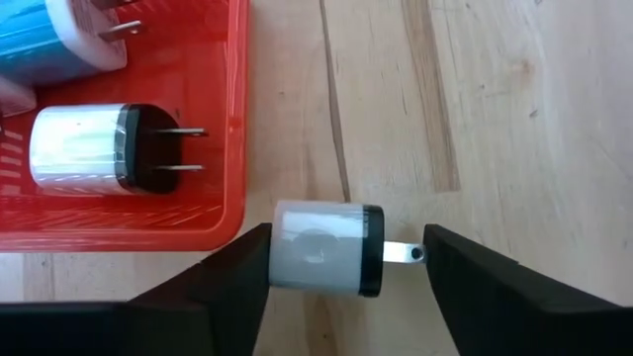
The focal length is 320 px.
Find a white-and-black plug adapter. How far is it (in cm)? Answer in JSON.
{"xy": [90, 148], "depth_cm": 10.1}
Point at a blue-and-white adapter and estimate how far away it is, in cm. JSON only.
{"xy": [59, 35], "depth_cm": 10.7}
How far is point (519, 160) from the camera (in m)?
0.128
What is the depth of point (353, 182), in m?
0.130
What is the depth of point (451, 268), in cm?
8.6
